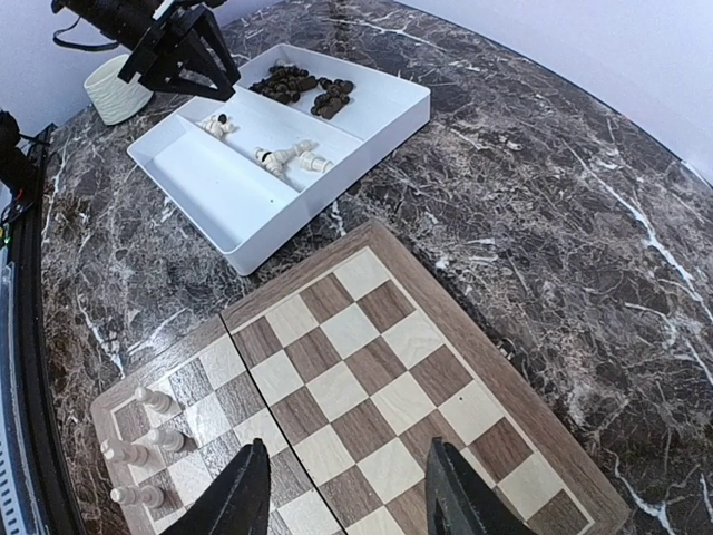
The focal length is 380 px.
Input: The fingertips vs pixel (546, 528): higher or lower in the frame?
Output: Higher
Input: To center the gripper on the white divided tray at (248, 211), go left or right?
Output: Left
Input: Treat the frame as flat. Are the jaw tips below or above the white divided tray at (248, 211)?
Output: Below
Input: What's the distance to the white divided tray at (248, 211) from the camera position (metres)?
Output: 0.357 meters
